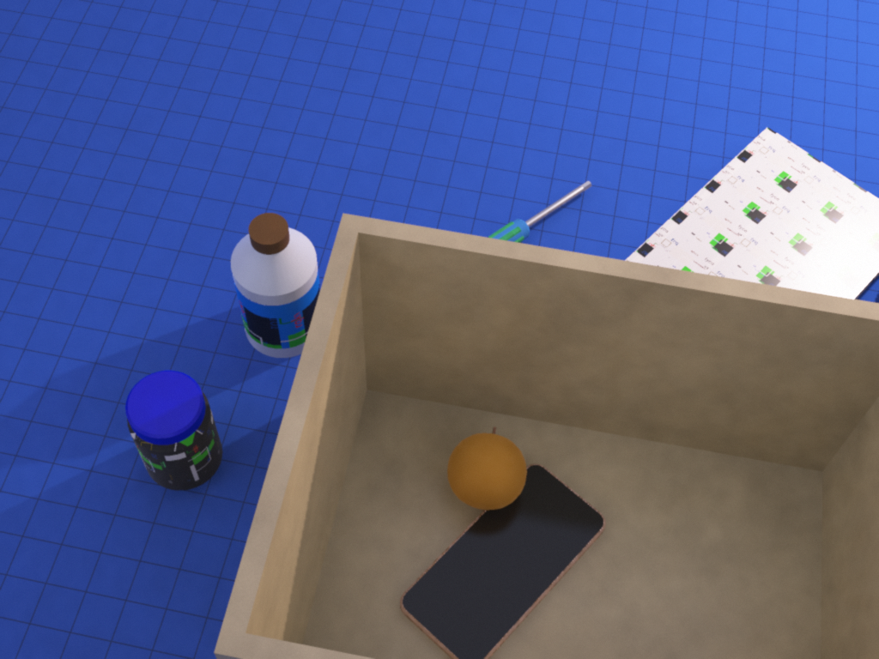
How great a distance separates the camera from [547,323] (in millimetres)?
804

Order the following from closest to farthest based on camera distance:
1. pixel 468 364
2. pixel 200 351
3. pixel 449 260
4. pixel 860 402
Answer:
pixel 449 260
pixel 860 402
pixel 468 364
pixel 200 351

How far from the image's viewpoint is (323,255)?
101.2 centimetres

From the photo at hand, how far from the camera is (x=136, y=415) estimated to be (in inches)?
32.19

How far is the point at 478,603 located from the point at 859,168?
0.569 metres

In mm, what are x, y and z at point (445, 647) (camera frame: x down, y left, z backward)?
(229, -4, -820)

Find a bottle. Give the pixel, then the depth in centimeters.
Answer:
(275, 285), 87.2 centimeters

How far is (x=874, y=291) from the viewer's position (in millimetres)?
1008

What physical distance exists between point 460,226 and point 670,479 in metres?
0.299

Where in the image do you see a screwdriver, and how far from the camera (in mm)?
(522, 227), 1010 mm

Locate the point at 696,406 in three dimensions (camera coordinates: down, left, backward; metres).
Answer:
(0.058, -0.195, -0.861)

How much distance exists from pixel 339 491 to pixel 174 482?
126mm

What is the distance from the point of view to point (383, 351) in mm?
880

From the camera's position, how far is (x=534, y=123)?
1.101 metres

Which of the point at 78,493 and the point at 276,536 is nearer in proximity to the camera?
the point at 276,536

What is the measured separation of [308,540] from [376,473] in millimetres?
137

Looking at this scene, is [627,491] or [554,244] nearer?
[627,491]

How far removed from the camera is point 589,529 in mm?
870

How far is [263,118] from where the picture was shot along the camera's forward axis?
109.4 cm
